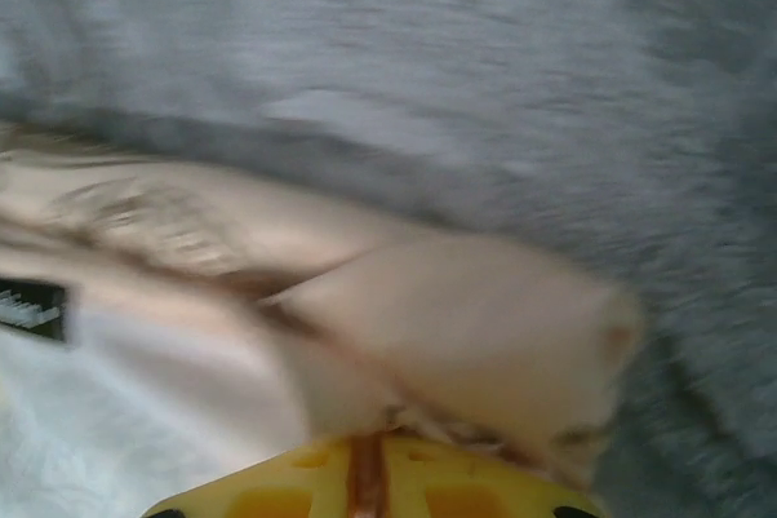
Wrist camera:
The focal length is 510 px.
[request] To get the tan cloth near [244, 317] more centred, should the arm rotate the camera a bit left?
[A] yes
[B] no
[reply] A
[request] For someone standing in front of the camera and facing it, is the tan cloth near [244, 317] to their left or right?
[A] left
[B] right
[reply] B
